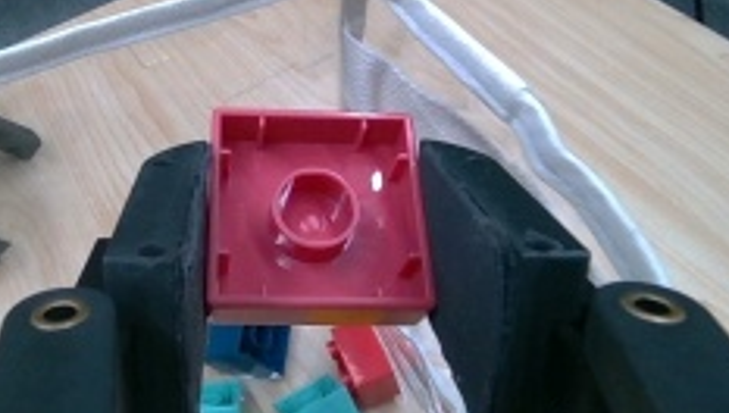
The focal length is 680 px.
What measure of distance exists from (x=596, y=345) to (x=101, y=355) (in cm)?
4.8

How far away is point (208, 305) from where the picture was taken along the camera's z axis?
89 millimetres

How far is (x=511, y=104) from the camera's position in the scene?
0.18m

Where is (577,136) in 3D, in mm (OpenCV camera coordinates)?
(129, -45, 445)

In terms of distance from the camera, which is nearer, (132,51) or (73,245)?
(73,245)

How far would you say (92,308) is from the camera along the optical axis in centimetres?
6.7

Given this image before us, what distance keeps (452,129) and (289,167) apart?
5.17 inches

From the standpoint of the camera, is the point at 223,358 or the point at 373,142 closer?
the point at 373,142

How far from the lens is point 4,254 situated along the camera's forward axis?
0.38 meters

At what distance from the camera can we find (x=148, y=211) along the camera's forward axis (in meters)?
0.08

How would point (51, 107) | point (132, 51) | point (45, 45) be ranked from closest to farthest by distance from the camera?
point (45, 45) < point (51, 107) < point (132, 51)

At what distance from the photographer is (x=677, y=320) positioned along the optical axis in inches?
2.84

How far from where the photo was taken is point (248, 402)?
1.111 feet

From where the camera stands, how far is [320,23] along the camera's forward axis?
0.50 metres

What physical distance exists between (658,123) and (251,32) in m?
0.28

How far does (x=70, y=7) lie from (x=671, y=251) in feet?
4.37

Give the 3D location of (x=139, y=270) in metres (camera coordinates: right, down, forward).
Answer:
(-0.024, 0.007, 0.069)

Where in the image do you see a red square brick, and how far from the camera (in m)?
(314, 220), 0.102 m
